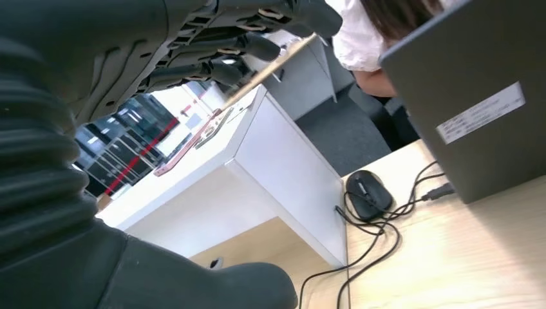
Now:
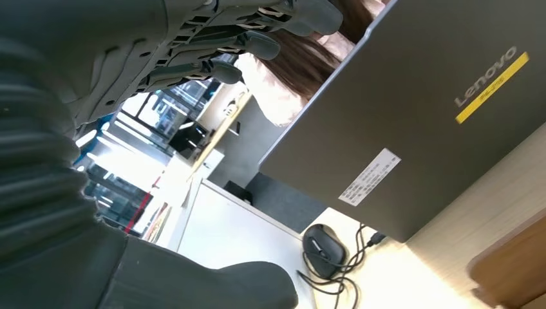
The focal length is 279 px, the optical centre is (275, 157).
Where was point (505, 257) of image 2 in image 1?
out of view
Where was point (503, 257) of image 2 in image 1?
out of view
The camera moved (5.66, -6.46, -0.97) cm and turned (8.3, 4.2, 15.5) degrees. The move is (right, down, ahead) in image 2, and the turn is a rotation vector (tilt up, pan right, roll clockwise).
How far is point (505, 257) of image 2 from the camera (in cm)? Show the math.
Same point in image 1: out of view, so can't triangulate
Depth ≈ 15.2 cm
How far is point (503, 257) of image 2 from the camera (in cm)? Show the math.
Same point in image 1: out of view, so can't triangulate
Depth ≈ 15.2 cm
